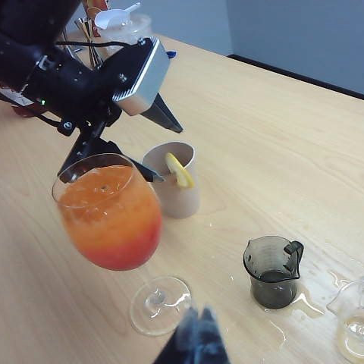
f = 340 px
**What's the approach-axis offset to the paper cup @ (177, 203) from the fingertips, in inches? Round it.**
13 inches

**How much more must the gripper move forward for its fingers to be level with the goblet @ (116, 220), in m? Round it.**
0.15 metres

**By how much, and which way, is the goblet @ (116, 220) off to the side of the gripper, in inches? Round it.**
3 inches left

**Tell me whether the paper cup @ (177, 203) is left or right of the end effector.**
Left

